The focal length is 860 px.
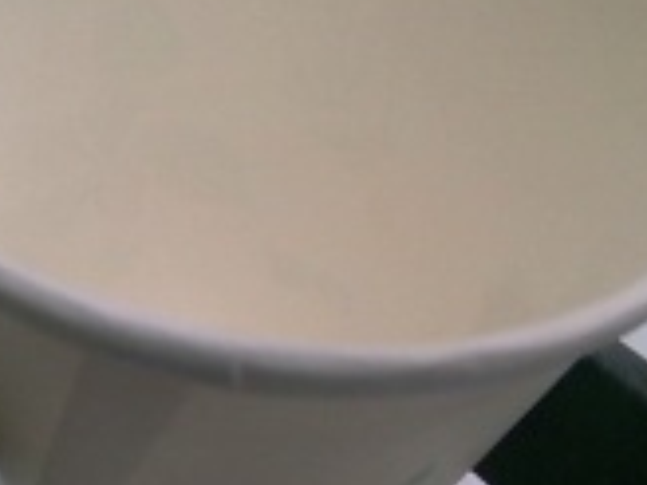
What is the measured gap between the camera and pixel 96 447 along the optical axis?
0.183ft

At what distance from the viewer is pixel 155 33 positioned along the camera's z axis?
0.089 meters

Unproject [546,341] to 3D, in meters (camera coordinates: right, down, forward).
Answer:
(0.011, 0.005, 0.047)

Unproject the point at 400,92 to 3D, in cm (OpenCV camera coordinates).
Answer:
(0.8, -1.6, 10.2)

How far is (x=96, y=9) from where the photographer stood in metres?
0.090

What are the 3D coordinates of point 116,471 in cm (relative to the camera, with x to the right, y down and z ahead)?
(-1.5, 1.7, 6.1)

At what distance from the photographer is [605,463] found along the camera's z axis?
0.274ft

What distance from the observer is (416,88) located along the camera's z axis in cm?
10.4

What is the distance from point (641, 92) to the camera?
83 mm

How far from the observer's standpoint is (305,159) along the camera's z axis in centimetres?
9.6

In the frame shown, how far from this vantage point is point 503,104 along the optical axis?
97 mm

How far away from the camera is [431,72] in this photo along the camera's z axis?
102 mm
